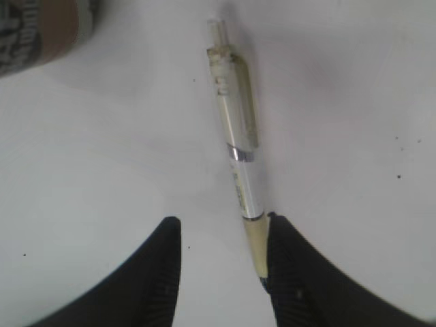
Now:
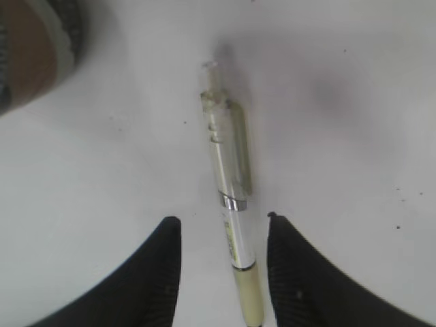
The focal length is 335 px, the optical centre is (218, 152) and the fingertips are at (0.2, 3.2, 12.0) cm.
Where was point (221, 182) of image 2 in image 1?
[228, 133]
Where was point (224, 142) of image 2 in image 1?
[230, 94]
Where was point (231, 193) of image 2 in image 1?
[238, 145]
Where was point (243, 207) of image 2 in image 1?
[250, 158]
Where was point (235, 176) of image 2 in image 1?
[242, 129]
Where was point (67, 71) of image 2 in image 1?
[85, 34]
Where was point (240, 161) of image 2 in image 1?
[246, 114]
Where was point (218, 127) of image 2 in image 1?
[224, 80]
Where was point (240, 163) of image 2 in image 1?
[245, 115]
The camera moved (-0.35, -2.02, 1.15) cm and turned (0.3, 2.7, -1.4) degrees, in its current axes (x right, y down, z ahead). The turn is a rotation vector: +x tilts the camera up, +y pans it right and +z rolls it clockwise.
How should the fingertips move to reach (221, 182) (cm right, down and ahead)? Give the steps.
Same point in image 1: (228, 133)
Lens distortion: small
Without the rotation = (228, 133) rotated by (-0.3, -2.7, 1.4) degrees = (213, 135)
Parallax in y = 135 − 182 = -47 px
Pixels from centre = 135 − 152 = -17 px
Depth = (focal length × move down − pixels from centre × move ahead) ÷ parallax = (335 × (-2.02) − (-17) × 1.15) ÷ (-47) = (-676.7 − (-19.55)) ÷ (-47) = -657.15 ÷ (-47) = 14.0 cm
Right of the camera = (x − centre x) × depth ÷ focal length = (221 − 218) × 14.0 ÷ 335 = 0.1 cm
Down from the camera = (y − centre y) × depth ÷ focal length = (182 − 152) × 14.0 ÷ 335 = 1.3 cm
Offset = (right, down, depth) − fingertips = (0.1, 1.3, 14.0) − (0.2, 3.2, 12.0) = (-0.1, -1.9, 2.0) cm
Between the fingers? no
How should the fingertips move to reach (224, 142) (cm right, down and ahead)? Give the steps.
Same point in image 1: (230, 94)
Lens distortion: small
Without the rotation = (230, 94) rotated by (-0.3, -2.7, 1.4) degrees = (216, 96)
Parallax in y = 96 − 142 = -46 px
Pixels from centre = 96 − 152 = -56 px
Depth = (focal length × move down − pixels from centre × move ahead) ÷ parallax = (335 × (-2.02) − (-56) × 1.15) ÷ (-46) = (-676.7 − (-64.4)) ÷ (-46) = -612.3 ÷ (-46) = 13.3 cm
Right of the camera = (x − centre x) × depth ÷ focal length = (224 − 218) × 13.3 ÷ 335 = 0.2 cm
Down from the camera = (y − centre y) × depth ÷ focal length = (142 − 152) × 13.3 ÷ 335 = -0.4 cm
Offset = (right, down, depth) − fingertips = (0.2, -0.4, 13.3) − (0.2, 3.2, 12.0) = (0.0, -3.6, 1.3) cm
Between the fingers? no
